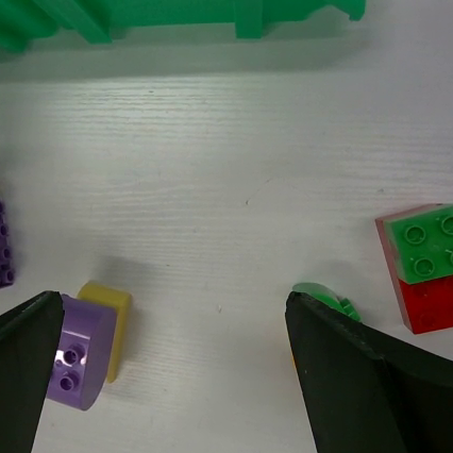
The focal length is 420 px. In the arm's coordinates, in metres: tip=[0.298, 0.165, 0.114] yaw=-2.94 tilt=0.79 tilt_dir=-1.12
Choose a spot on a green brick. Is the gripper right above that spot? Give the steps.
Green brick: pixel (431, 242)
Spot straight below the gripper: (219, 259)
Gap right in the picture: about 0.105 m
Gap up in the picture: about 0.015 m
Picture right, in the arm's axes = (cos(yaw), sin(yaw)) = (cos(-2.94), sin(-2.94)) = (-0.980, -0.200)
Picture up, in the arm's axes = (-sin(yaw), cos(yaw)) = (0.200, -0.980)
Move = gap right * picture right + gap up * picture up = 0.105 * (-0.980, -0.200) + 0.015 * (0.200, -0.980) = (-0.100, -0.036) m
Target = tip + move = (0.298, 0.165) + (-0.100, -0.036) = (0.198, 0.129) m
Distance to move = sqrt((-0.100)^2 + (-0.036)^2) = 0.106 m
Lined up (within 0.02 m)? 0.106 >= 0.02, so no
